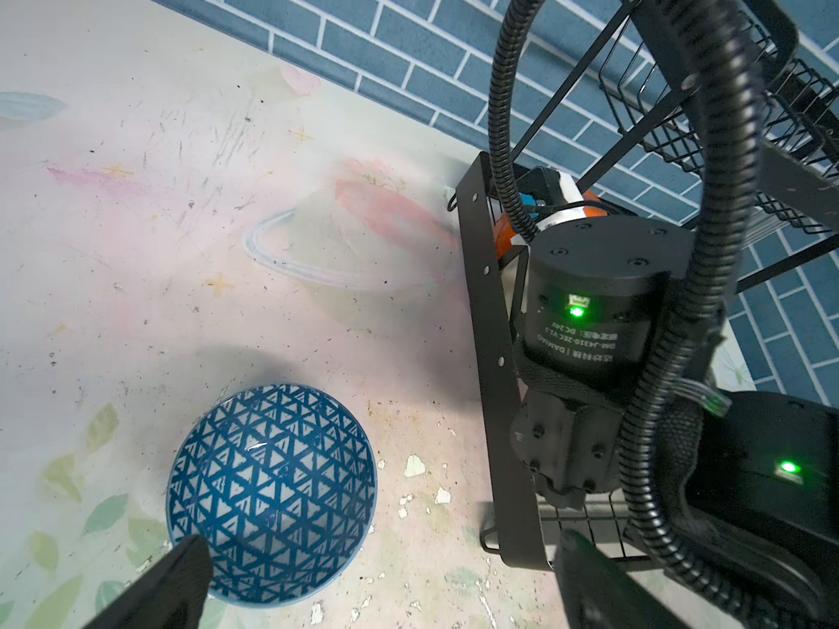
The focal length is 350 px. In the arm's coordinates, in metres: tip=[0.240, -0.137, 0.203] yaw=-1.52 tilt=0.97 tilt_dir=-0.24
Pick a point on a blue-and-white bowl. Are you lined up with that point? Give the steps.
Blue-and-white bowl: at (271, 481)
Where the gripper would land if it went straight down: (283, 525)
Gap right in the picture ≈ -0.010 m
Gap up in the picture ≈ 0.027 m
Picture right, in the arm's axes = (cos(yaw), sin(yaw)) = (cos(-1.52), sin(-1.52)) = (0.051, -0.999)
Picture up, in the arm's axes = (-sin(yaw), cos(yaw)) = (0.999, 0.051)
Move = gap right × picture right + gap up × picture up = -0.010 × (0.051, -0.999) + 0.027 × (0.999, 0.051) = (0.026, 0.011) m
Target = tip + move = (0.240, -0.137) + (0.026, 0.011) = (0.266, -0.126) m
Length of the move = √(0.026² + 0.011²) = 0.028 m
Lined up (within 0.02 m)? 0.028 ≥ 0.02, so no
